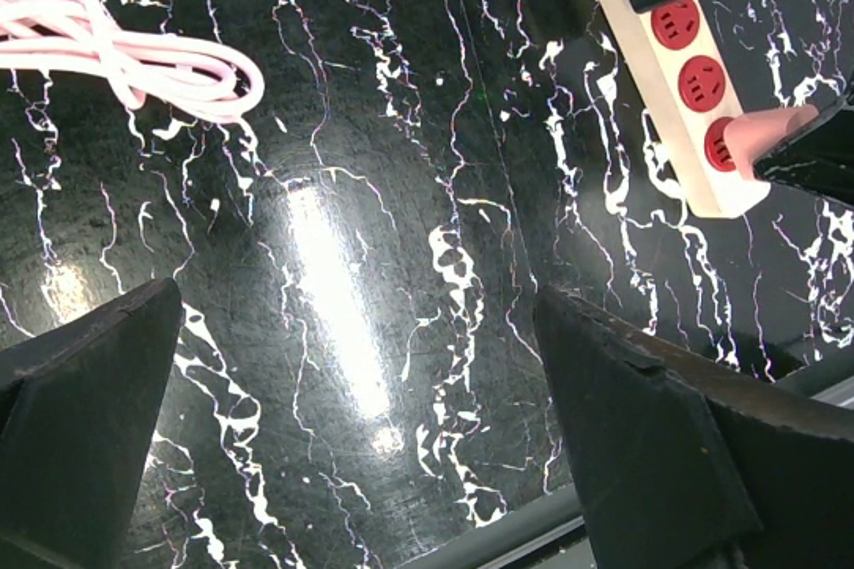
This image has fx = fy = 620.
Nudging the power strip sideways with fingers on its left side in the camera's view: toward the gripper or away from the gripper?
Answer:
Away from the gripper.
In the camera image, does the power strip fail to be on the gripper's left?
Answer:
Yes.
